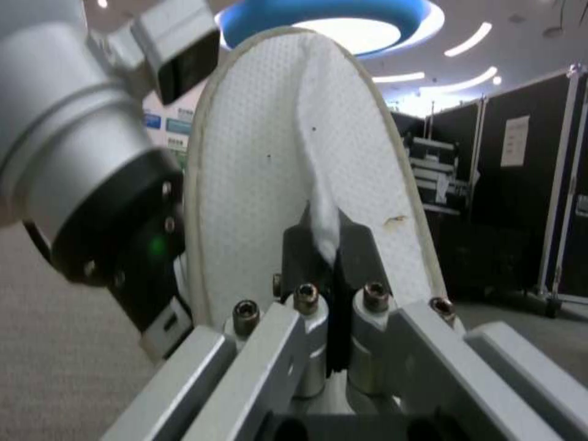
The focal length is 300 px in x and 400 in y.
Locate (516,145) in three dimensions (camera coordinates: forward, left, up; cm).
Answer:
(222.0, -169.3, 42.7)

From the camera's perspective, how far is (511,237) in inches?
79.69

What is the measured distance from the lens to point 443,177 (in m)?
2.56

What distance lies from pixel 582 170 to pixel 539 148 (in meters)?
0.26

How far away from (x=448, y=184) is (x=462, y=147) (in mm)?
381

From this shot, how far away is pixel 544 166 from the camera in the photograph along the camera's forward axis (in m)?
2.02

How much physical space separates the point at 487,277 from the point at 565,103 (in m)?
0.98

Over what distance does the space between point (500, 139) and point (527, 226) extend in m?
0.58

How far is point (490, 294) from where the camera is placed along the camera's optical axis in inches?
81.25

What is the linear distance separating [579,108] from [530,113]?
0.887ft

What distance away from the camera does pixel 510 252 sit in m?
2.04

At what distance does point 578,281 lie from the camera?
6.704ft

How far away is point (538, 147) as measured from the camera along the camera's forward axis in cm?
206.0

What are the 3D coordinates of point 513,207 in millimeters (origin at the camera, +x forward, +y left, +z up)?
(2200, -1659, 68)

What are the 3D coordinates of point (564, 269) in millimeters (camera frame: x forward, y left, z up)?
(2020, -1877, -260)

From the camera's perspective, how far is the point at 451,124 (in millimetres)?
2883

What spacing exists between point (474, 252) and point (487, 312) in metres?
0.40

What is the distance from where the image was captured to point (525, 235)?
6.662 ft
